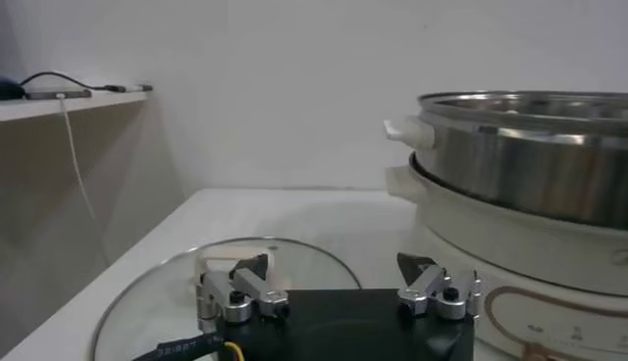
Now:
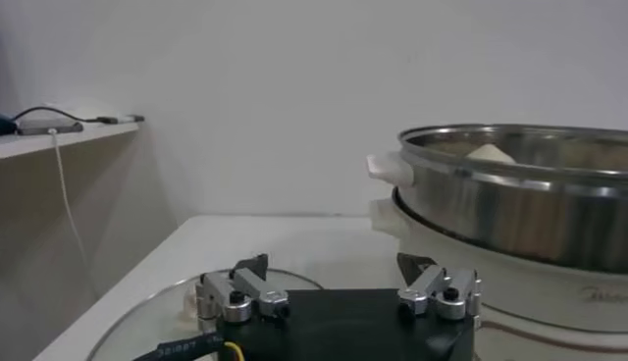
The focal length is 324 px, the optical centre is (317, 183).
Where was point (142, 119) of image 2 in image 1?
[151, 88]
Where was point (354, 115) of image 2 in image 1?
[368, 85]
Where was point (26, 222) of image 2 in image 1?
[39, 193]
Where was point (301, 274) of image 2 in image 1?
[312, 243]
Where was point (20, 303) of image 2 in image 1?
[36, 272]
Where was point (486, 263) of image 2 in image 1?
[510, 225]
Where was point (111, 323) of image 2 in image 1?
[123, 286]
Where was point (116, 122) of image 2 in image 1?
[124, 90]
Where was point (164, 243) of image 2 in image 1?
[174, 213]
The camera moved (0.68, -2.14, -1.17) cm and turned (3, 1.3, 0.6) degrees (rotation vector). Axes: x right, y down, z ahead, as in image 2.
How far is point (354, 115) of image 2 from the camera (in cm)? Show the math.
Match in image 1: (368, 85)
Lens distortion: small
With the camera's turn undone = (368, 85) rotated by (-3, -1.3, -0.6) degrees = (359, 103)
Shift in y = 103 - 115 = -12 px
Pixels from centre = 103 - 183 = -80 px
Depth = (focal length × move down - pixels from centre × move ahead) / shift = (324 × (-2.14) - (-80) × (-1.17)) / (-12) = (-693.36 - 93.6) / (-12) = -786.96 / (-12) = 65.6 cm
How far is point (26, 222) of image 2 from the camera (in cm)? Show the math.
Match in image 1: (39, 193)
Lens distortion: small
With the camera's turn undone = (39, 193) rotated by (-3, -1.3, -0.6) degrees = (25, 213)
Shift in y = 213 - 222 = -9 px, too small to triangulate
Depth by eye ≈ 74.8 cm
